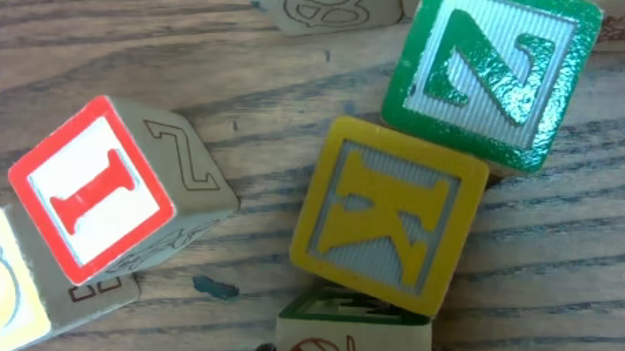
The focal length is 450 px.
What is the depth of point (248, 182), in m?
0.117
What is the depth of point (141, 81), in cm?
12.1
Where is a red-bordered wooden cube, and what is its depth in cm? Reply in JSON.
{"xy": [124, 190], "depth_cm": 9.0}
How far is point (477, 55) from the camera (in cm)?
7.7
